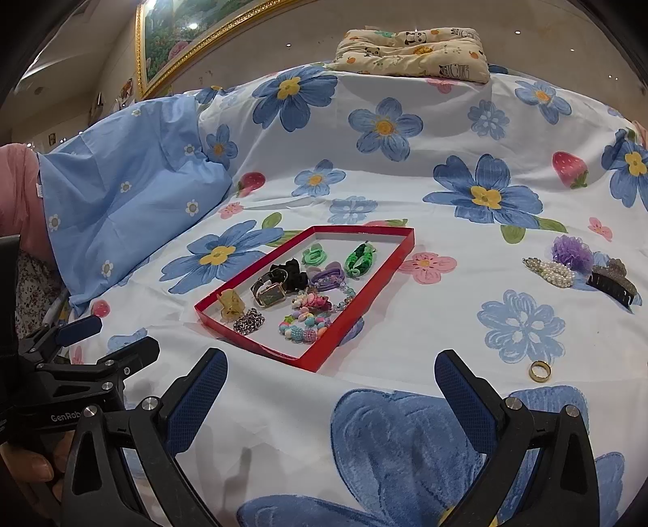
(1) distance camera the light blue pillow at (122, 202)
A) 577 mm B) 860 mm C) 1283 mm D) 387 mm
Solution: A
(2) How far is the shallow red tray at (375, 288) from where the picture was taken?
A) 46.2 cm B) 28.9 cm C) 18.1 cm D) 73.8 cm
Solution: B
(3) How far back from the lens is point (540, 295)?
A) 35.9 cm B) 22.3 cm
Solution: B
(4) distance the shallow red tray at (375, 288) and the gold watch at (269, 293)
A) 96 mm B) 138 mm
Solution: B
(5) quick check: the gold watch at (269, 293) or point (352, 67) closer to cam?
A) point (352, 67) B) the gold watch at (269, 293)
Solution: B
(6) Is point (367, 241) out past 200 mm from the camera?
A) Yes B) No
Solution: A
